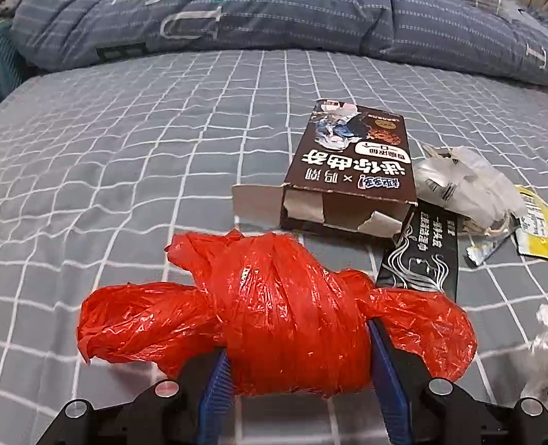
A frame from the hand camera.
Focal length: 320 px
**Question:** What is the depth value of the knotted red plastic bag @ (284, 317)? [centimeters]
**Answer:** Roughly 9.1 centimeters.

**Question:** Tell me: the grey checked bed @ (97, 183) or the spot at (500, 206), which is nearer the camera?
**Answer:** The spot at (500, 206) is nearer.

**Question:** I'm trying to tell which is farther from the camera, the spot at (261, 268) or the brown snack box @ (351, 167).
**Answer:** I think the brown snack box @ (351, 167).

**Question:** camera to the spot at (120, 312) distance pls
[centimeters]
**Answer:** About 9.9 centimeters from the camera.

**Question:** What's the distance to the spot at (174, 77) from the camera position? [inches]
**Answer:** Looks like 21.3 inches.

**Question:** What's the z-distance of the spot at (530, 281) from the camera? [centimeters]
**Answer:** 19.6 centimeters from the camera.

